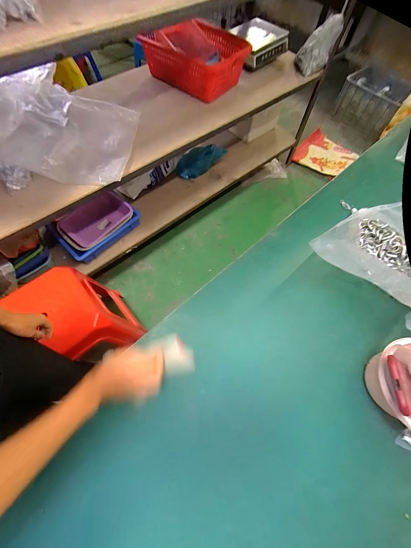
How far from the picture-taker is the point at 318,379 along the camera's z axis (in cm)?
43.8

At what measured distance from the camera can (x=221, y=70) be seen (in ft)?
2.93

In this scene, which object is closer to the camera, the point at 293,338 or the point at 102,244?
the point at 293,338

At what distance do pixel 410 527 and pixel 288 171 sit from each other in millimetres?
1801

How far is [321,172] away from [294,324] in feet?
5.23

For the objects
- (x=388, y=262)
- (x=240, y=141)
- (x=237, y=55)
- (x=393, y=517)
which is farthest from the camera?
(x=240, y=141)

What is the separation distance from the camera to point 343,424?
0.41m

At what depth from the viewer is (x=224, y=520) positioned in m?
0.35

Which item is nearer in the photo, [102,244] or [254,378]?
[254,378]

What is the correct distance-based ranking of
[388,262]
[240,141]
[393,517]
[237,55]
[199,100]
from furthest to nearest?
[240,141]
[199,100]
[237,55]
[388,262]
[393,517]

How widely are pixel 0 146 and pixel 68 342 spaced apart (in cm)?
67.4

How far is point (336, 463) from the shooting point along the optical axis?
0.38m

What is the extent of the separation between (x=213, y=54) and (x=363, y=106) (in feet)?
4.66

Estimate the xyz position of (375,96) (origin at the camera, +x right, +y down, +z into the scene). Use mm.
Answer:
(1292, -1352, 1675)

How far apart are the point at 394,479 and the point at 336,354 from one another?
21.2cm

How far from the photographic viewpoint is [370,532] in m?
0.35

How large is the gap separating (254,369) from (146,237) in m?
0.92

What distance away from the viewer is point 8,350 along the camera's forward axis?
47.9 cm

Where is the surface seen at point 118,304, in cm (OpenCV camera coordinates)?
(-42.0, 14.5, 105.9)

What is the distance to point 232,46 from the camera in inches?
37.79

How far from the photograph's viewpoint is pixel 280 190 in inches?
63.76

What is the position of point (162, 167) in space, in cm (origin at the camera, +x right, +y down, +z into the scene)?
(-24.5, -61.2, 126.3)

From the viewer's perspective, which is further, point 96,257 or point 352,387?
point 96,257
